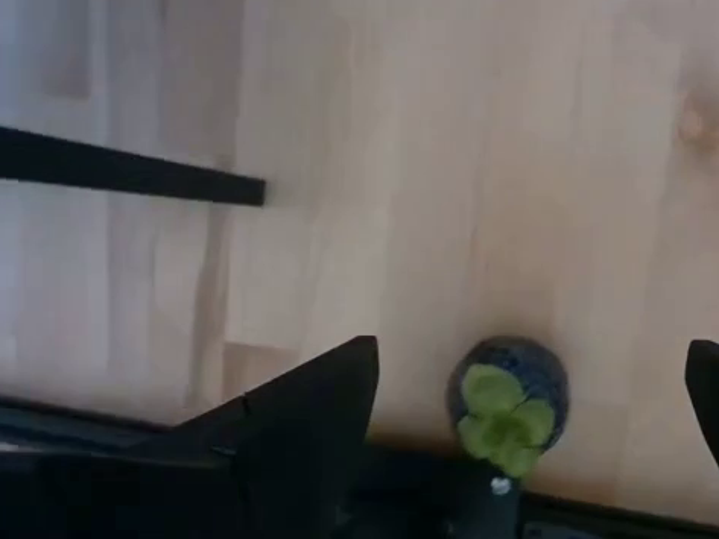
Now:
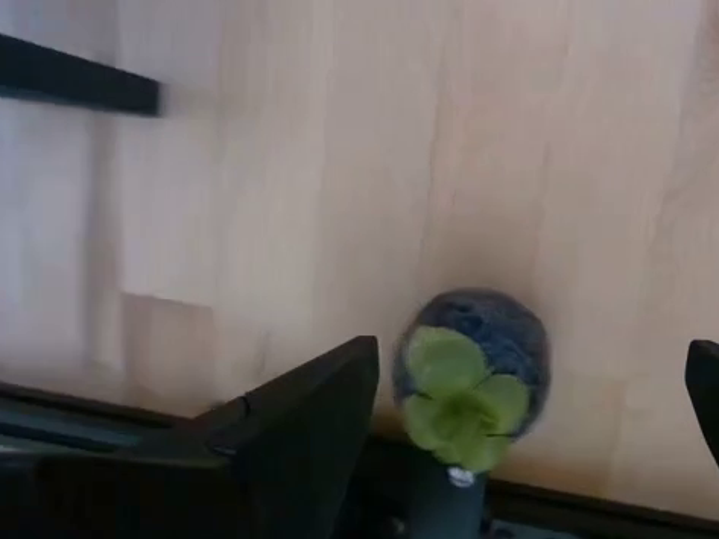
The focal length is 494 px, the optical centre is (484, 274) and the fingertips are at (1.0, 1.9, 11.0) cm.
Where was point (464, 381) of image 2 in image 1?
[506, 405]
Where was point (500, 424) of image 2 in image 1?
[533, 438]
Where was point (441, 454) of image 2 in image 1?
[489, 461]
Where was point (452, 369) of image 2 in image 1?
[496, 396]
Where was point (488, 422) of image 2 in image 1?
[524, 437]
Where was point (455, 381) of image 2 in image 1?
[499, 405]
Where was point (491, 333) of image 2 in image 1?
[525, 368]
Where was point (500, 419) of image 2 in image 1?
[533, 434]
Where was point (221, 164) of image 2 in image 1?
[309, 242]
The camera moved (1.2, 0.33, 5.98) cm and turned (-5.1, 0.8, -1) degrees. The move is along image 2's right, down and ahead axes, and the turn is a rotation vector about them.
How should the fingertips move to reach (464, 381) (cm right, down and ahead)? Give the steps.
Same point in image 1: (506, 405)
Lens distortion: small
With the camera's turn undone = (506, 405) rotated by (5.1, -0.8, 1) degrees = (497, 359)
Disparity in x = 497 - 464 = 33 px
Pixels from centre = 497 - 484 = 13 px
Depth = (focal length * move right - pixels from centre * move ahead) / disparity = (494 * 1.2 - 13 * 5.98) / 33 = (592.8 - 77.74) / 33 = 515.06 / 33 = 15.6 cm
Right of the camera = (x - centre x) * depth / focal length = (464 - 484) * 15.6 / 494 = -0.6 cm
Down from the camera = (y - centre y) * depth / focal length = (381 - 274) * 15.6 / 494 = 3.4 cm
Offset = (right, down, depth) - fingertips = (-0.6, 3.4, 15.6) - (1.0, 1.9, 11.0) = (-1.6, 1.5, 4.6) cm
Between the fingers? no
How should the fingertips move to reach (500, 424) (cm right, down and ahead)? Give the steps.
Same point in image 1: (533, 438)
Lens distortion: small
With the camera's turn undone = (533, 438) rotated by (5.1, -0.8, 1) degrees = (522, 391)
Disparity in y = 391 - 424 = -33 px
Pixels from centre = 391 - 274 = 117 px
Depth = (focal length * move down - pixels from centre * move ahead) / disparity = (494 * 0.33 - 117 * 5.98) / (-33) = (163.02 - 699.66) / (-33) = -536.64 / (-33) = 16.3 cm
Right of the camera = (x - centre x) * depth / focal length = (500 - 484) * 16.3 / 494 = 0.5 cm
Down from the camera = (y - centre y) * depth / focal length = (424 - 274) * 16.3 / 494 = 4.9 cm
Offset = (right, down, depth) - fingertips = (0.5, 4.9, 16.3) - (1.0, 1.9, 11.0) = (-0.5, 3.0, 5.3) cm
Between the fingers? no
